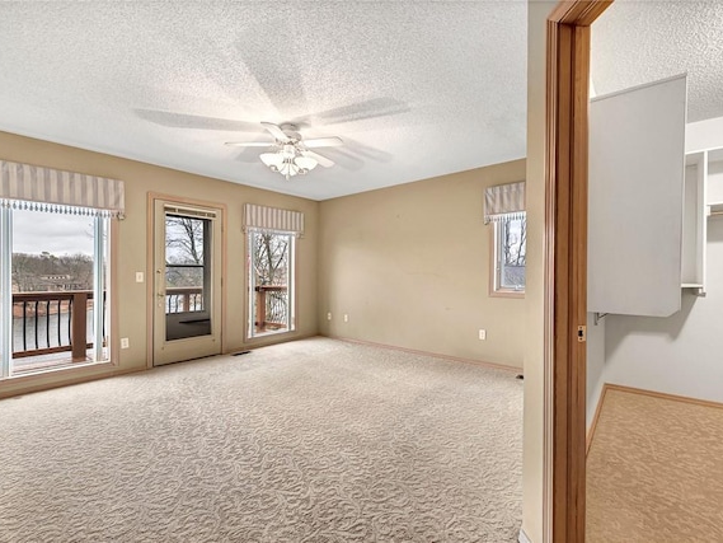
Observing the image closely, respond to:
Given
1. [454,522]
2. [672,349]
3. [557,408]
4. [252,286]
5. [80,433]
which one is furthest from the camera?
[252,286]

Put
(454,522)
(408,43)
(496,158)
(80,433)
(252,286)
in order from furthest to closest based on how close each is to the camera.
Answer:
(252,286)
(496,158)
(80,433)
(408,43)
(454,522)

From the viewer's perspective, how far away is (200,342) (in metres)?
4.79

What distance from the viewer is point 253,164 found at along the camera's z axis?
4.28 meters

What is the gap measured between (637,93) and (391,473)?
243 cm

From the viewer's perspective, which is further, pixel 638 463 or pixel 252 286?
pixel 252 286

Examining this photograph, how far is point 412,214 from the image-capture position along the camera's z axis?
16.5 ft

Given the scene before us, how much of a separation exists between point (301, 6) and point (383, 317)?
167 inches

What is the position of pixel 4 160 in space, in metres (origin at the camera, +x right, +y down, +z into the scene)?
(-3.36, -1.04, 3.34)

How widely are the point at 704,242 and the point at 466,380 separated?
8.05 ft

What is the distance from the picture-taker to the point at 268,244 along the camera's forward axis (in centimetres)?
579

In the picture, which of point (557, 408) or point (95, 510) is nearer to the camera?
point (557, 408)

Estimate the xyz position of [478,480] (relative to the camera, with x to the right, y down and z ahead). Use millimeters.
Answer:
(688, 1222, 1982)

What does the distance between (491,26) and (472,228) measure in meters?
2.77

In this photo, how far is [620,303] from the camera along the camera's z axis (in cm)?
168

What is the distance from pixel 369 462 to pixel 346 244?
13.5 ft

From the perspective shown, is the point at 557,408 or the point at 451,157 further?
the point at 451,157

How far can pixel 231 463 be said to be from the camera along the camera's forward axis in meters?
2.18

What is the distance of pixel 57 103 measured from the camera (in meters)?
2.81

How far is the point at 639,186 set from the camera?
165 cm

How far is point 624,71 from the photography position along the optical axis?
2190 millimetres

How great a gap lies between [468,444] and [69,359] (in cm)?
461

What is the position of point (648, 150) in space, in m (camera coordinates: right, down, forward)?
(1.41, -0.59, 1.63)
